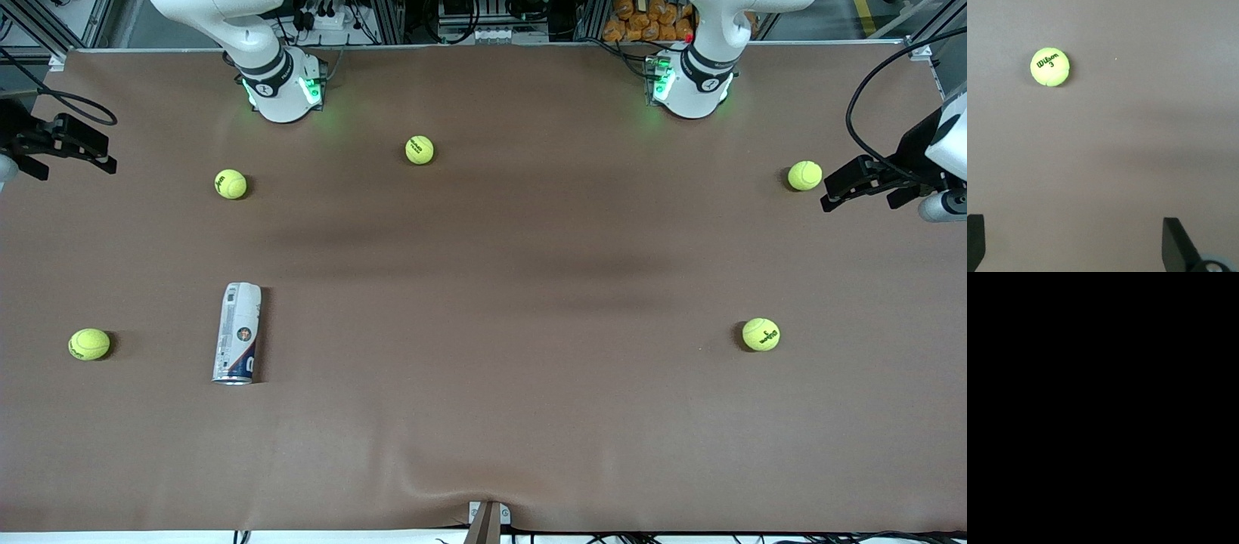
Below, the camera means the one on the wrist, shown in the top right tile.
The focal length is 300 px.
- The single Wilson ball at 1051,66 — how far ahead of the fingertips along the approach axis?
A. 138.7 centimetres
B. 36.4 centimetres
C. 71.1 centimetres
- B
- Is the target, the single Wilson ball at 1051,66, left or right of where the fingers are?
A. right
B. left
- B
